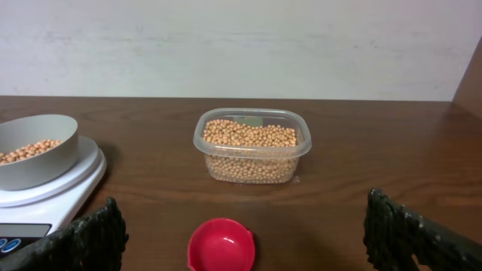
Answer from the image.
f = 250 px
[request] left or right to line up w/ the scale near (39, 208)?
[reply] left
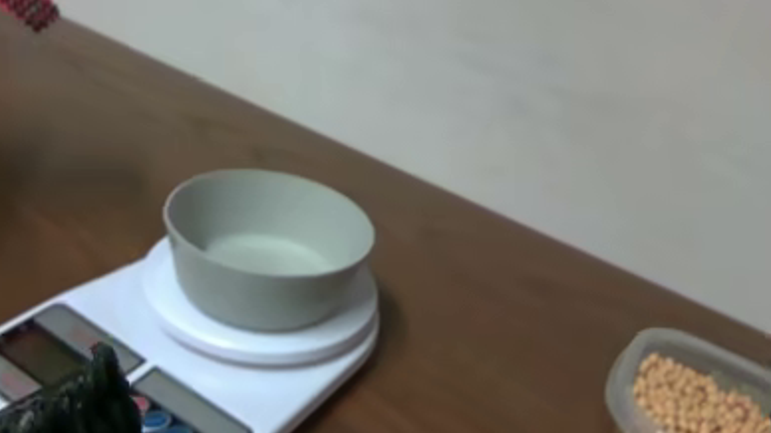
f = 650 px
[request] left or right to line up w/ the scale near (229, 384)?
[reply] left
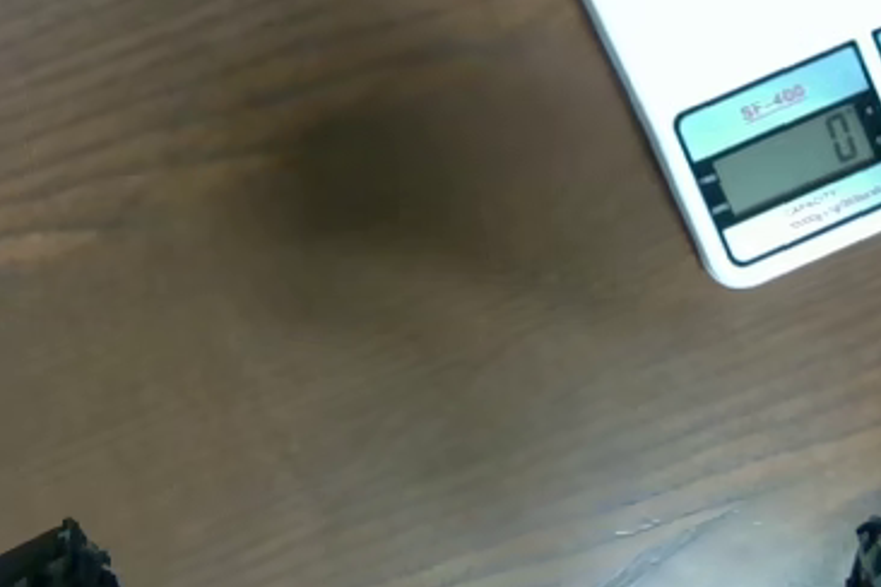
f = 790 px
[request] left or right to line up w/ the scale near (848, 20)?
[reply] right
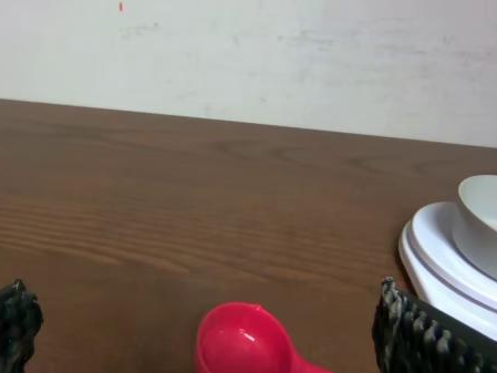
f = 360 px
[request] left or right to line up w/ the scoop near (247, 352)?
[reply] right
